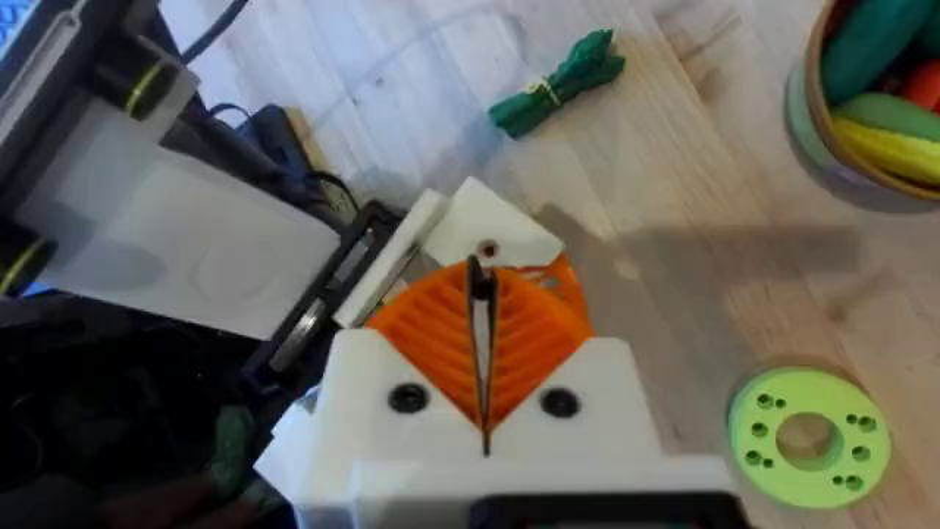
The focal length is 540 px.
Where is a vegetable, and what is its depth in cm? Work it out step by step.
Location: (554, 85)
Opposite edges: (497, 125), (613, 48)
Size in pixels = sqrt((613 - 497)**2 + (125 - 48)**2) = 139 px
Actual size ~ 9.6 cm
Distance = focal length * actual size / size in pixels = 540 * 9.6 / 139 = 37.3 cm
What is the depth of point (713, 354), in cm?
37.1
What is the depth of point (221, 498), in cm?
134.3
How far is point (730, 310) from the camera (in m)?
0.37
